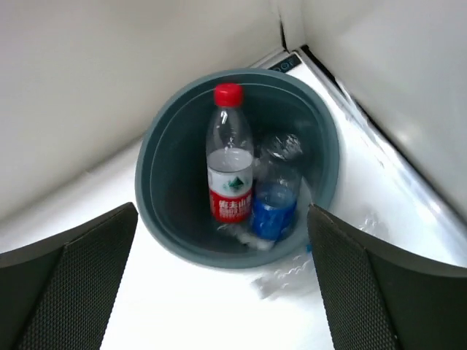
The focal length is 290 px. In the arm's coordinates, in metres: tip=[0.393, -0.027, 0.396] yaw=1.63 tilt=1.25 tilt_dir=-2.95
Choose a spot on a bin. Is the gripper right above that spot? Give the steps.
Bin: pixel (279, 105)
Spot straight below the gripper: (280, 241)
Offset right in the picture ~ -0.001 m
Offset up in the picture ~ 0.169 m
Picture right, in the arm's axes = (cos(yaw), sin(yaw)) = (cos(1.63), sin(1.63)) = (-0.059, 0.998)
Picture up, in the arm's axes = (-sin(yaw), cos(yaw)) = (-0.998, -0.059)
Move = offset right * picture right + offset up * picture up = -0.001 * (-0.059, 0.998) + 0.169 * (-0.998, -0.059) = (-0.169, -0.011) m
Target = tip + move = (0.393, -0.027) + (-0.169, -0.011) = (0.224, -0.038) m
Distance to move = sqrt((-0.169)**2 + (-0.011)**2) = 0.169 m
Lined up (within 0.02 m)? 0.169 >= 0.02, so no
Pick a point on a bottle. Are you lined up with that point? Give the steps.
Bottle: pixel (229, 140)
Spot straight below the gripper: (280, 241)
Offset right in the picture ~ -0.066 m
Offset up in the picture ~ 0.131 m
Picture right, in the arm's axes = (cos(yaw), sin(yaw)) = (cos(1.63), sin(1.63)) = (-0.059, 0.998)
Picture up, in the arm's axes = (-sin(yaw), cos(yaw)) = (-0.998, -0.059)
Move = offset right * picture right + offset up * picture up = -0.066 * (-0.059, 0.998) + 0.131 * (-0.998, -0.059) = (-0.127, -0.074) m
Target = tip + move = (0.393, -0.027) + (-0.127, -0.074) = (0.266, -0.101) m
Distance to move = sqrt((-0.127)**2 + (-0.074)**2) = 0.147 m
Lined up (within 0.02 m)? 0.147 >= 0.02, so no
